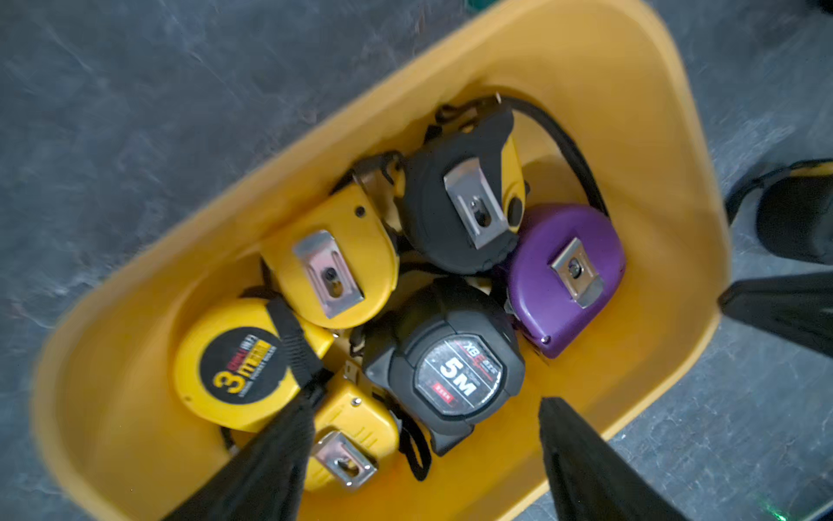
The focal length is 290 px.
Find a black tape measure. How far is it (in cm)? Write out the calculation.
Location: (441, 353)
Edge pixels: (395, 399), (501, 308)
Size in the image = sqrt((501 - 395)**2 + (399 - 308)**2) = 140 px
Actual size ~ 6.5 cm
Distance = focal length * actual size / size in the image = 290 * 6.5 / 140 = 13.5 cm
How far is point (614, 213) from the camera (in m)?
0.17
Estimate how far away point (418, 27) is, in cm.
14.1
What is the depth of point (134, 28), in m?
0.12
